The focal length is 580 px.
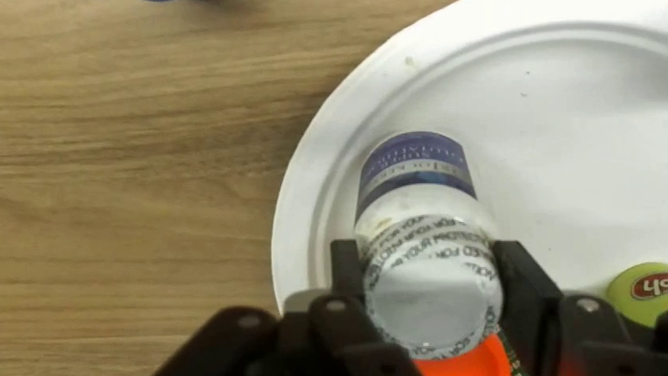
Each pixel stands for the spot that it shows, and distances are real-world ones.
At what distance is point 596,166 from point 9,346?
278 mm

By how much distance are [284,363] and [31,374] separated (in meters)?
0.224

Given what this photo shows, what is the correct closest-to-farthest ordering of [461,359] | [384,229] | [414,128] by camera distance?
[384,229]
[461,359]
[414,128]

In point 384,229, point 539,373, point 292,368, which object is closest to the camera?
point 292,368

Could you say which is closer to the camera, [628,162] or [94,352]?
[628,162]

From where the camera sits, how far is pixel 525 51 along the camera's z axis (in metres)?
0.213

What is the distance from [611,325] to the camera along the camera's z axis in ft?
0.391

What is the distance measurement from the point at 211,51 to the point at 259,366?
5.81 inches

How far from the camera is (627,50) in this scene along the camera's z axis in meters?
0.209

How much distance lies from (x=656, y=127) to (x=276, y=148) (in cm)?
15.0

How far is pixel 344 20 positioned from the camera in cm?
22.1

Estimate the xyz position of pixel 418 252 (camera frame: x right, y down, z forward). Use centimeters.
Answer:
(2.2, 1.7, 15.5)

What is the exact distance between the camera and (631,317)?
0.762ft

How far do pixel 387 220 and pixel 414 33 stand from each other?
73 millimetres

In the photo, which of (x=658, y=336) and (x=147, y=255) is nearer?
(x=658, y=336)

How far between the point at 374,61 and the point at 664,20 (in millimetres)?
99

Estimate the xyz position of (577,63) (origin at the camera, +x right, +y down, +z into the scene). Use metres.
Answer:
(0.090, -0.046, 0.219)

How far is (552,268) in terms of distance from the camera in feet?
0.839

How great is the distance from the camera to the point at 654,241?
0.250m

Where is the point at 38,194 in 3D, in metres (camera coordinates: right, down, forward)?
(-0.127, 0.003, 0.247)

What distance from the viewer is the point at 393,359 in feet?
0.324

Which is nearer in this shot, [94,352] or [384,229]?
[384,229]

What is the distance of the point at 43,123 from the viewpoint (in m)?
0.236
